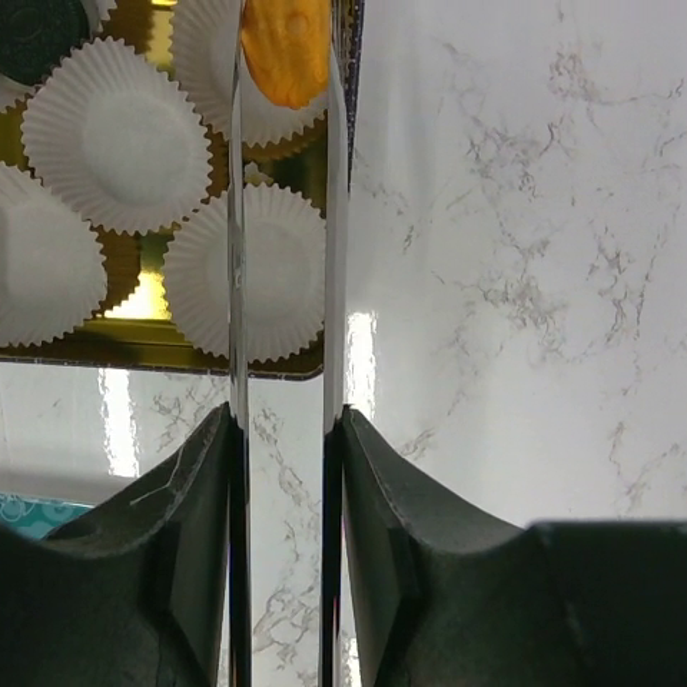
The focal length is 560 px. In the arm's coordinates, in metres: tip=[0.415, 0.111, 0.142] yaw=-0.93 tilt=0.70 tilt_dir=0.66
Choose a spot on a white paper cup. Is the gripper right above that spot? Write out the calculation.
White paper cup: at (268, 274)
Spot straight below the gripper: (290, 364)
Gap right in the picture ≈ -0.009 m
Gap up in the picture ≈ 0.036 m
Picture right, in the arm's axes = (cos(yaw), sin(yaw)) = (cos(-0.93), sin(-0.93)) = (0.598, -0.802)
Picture up, in the arm's axes = (-sin(yaw), cos(yaw)) = (0.802, 0.598)
Move = gap right × picture right + gap up × picture up = -0.009 × (0.598, -0.802) + 0.036 × (0.802, 0.598) = (0.023, 0.029) m
New position = tip + move = (0.415, 0.111) + (0.023, 0.029) = (0.438, 0.140) m
Distance to move = √(0.023² + 0.029²) = 0.037 m
Lined up (within 0.02 m)? 0.037 ≥ 0.02, so no
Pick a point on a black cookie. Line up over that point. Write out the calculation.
Black cookie: at (30, 30)
Spot straight below the gripper: (290, 364)
Gap right in the picture ≈ -0.106 m
Gap up in the picture ≈ 0.136 m
Picture right, in the arm's axes = (cos(yaw), sin(yaw)) = (cos(-0.93), sin(-0.93)) = (0.598, -0.802)
Picture up, in the arm's axes = (-sin(yaw), cos(yaw)) = (0.802, 0.598)
Move = gap right × picture right + gap up × picture up = -0.106 × (0.598, -0.802) + 0.136 × (0.802, 0.598) = (0.046, 0.166) m
New position = tip + move = (0.415, 0.111) + (0.046, 0.166) = (0.461, 0.277) m
Distance to move = √(0.046² + 0.166²) = 0.172 m
Lined up before the move (within 0.02 m)? 0.172 ≥ 0.02, so no
